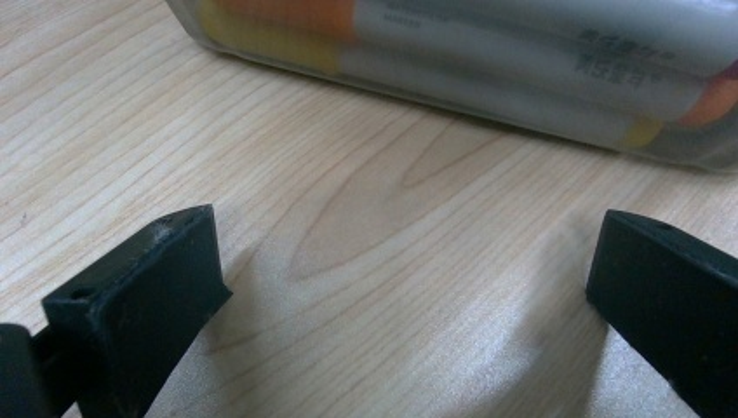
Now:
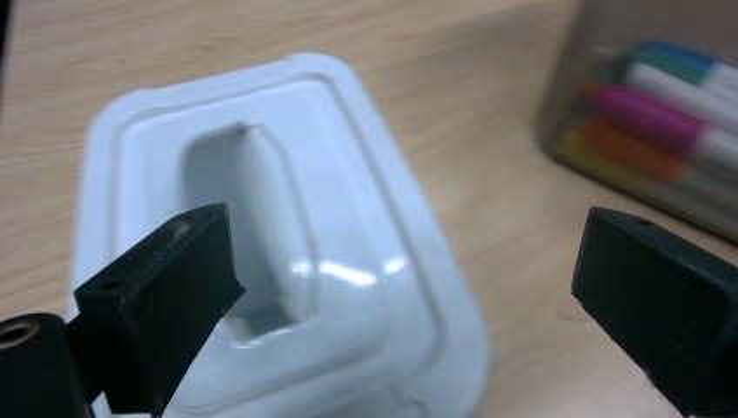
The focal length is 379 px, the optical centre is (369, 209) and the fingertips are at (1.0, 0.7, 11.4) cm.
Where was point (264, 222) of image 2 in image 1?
out of view
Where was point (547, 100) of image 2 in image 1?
out of view
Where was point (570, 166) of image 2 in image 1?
[242, 59]
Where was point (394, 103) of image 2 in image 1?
out of view
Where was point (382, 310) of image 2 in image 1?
out of view
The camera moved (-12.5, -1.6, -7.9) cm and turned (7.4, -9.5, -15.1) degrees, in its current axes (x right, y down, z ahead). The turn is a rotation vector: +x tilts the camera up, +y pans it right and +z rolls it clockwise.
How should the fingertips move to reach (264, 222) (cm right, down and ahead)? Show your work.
In image 1: out of view, so can't triangulate
Estimated depth: about 19.9 cm
Right of the camera = (x - centre x) * depth / focal length = (264 - 369) * 19.9 / 379 = -5.5 cm
Down from the camera = (y - centre y) * depth / focal length = (222 - 209) * 19.9 / 379 = 0.7 cm
Offset = (right, down, depth) - fingertips = (-5.5, 0.7, 19.9) - (1.0, 0.7, 11.4) = (-6.5, 0.0, 8.5) cm
Between the fingers? no
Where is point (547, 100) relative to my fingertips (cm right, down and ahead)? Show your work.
In image 1: out of view, so can't triangulate
Estimated depth: about 23.8 cm
Right of the camera = (x - centre x) * depth / focal length = (547 - 369) * 23.8 / 379 = 11.2 cm
Down from the camera = (y - centre y) * depth / focal length = (100 - 209) * 23.8 / 379 = -6.8 cm
Offset = (right, down, depth) - fingertips = (11.2, -6.8, 23.8) - (1.0, 0.7, 11.4) = (10.2, -7.5, 12.4) cm
Between the fingers? no
